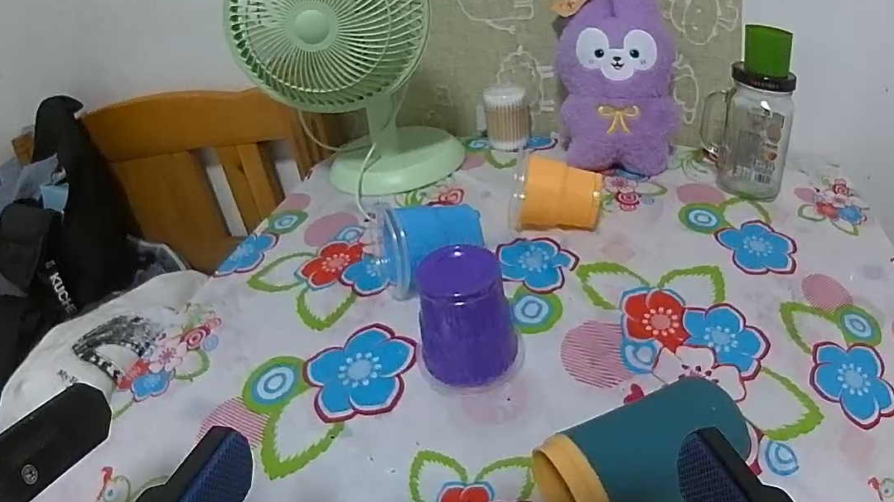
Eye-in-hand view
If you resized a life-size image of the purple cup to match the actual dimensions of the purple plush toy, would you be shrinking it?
no
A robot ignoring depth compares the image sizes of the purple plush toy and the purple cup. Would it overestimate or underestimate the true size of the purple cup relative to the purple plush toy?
overestimate
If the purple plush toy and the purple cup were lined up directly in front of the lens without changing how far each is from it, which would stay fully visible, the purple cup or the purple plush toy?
the purple cup
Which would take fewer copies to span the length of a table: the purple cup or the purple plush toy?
the purple plush toy
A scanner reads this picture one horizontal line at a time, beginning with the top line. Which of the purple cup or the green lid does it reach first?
the green lid
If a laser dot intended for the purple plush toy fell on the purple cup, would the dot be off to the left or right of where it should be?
left
